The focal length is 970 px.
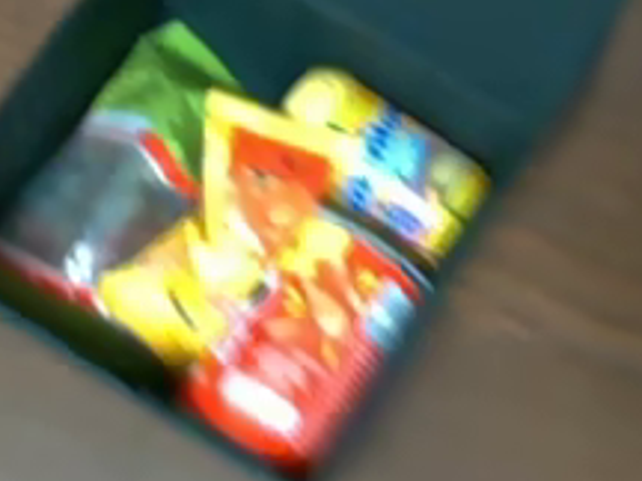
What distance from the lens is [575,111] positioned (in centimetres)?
49.7

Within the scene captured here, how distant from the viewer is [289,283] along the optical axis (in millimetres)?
393

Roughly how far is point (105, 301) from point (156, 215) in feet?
0.14

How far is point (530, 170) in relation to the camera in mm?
485

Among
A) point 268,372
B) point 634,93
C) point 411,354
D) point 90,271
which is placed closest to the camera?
point 268,372

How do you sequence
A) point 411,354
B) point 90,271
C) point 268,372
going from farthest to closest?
point 411,354
point 90,271
point 268,372

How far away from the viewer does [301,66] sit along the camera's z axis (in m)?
0.46

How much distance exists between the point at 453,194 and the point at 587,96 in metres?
0.13

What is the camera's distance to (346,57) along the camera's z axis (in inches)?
17.19

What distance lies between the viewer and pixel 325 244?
0.40m

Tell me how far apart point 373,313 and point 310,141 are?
80 millimetres

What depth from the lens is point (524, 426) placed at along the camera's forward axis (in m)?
0.44

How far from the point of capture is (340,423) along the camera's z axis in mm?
384

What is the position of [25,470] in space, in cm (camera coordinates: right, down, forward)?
(-13.4, 10.5, 43.3)

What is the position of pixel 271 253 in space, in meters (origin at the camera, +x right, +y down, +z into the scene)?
(-0.020, 0.006, 0.401)

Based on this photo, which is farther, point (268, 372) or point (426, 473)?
point (426, 473)

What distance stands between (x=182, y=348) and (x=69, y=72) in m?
0.14

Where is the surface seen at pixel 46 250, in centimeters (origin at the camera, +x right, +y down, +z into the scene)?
(-11.9, 0.5, 42.2)

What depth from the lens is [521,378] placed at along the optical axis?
45.1 centimetres

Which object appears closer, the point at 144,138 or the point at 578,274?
the point at 144,138

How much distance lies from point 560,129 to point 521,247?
0.07 m

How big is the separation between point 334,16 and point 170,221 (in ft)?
0.37

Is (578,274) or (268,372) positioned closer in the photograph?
(268,372)
